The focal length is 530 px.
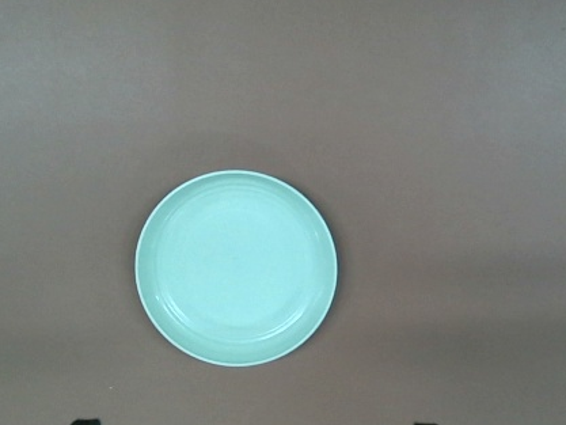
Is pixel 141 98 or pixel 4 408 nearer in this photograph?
pixel 141 98

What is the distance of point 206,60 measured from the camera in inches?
20.33

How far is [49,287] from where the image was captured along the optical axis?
0.546 meters

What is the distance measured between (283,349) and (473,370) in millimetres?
209

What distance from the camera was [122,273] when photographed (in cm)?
54.3

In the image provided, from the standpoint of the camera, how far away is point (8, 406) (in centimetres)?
56.3

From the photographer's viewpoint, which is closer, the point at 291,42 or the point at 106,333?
the point at 291,42

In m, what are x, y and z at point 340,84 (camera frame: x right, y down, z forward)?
(0.056, -0.124, 0.518)

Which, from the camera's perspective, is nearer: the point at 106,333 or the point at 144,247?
the point at 144,247

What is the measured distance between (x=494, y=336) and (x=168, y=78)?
0.427m

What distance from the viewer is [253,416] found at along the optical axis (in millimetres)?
561

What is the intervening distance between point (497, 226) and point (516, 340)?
12.7 cm

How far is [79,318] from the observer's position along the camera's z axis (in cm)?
55.0

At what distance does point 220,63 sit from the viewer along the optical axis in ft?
1.694

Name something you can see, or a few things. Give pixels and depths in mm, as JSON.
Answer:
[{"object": "green plate", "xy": [235, 269], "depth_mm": 536}]

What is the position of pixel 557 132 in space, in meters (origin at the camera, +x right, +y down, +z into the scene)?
(0.274, -0.080, 0.521)

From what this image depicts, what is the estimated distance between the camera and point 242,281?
0.537 metres

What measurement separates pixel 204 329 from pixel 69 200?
0.617ft
